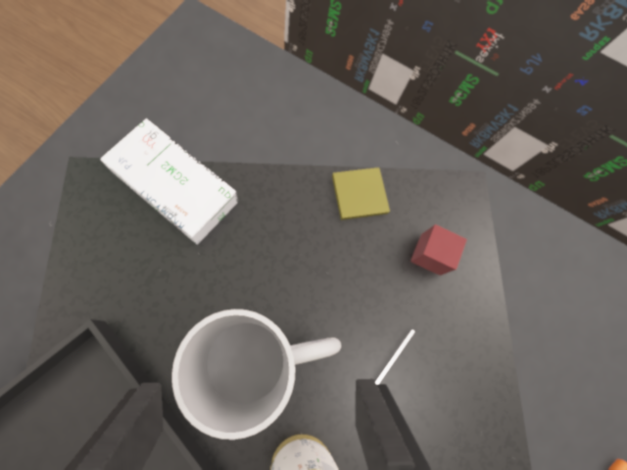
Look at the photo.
Q: distance between the tile at (x=360, y=193) and the mug at (x=238, y=372)? Roughly is fine.
Answer: 8 in
Q: distance between the box at (x=170, y=180) and the block at (x=439, y=250)? Roughly is fine.
Answer: 10 in
Q: distance between the point at (x=314, y=84) and the point at (x=343, y=390)? Roughly is fine.
Answer: 12 in
Q: distance between the point at (x=198, y=361) and the point at (x=413, y=227)? Roughly is fine.
Answer: 9 in
